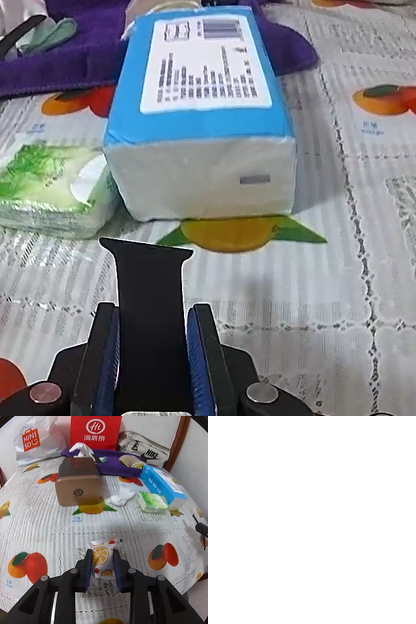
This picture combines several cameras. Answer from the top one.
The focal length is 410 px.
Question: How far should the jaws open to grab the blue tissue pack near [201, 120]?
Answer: 3.4 in

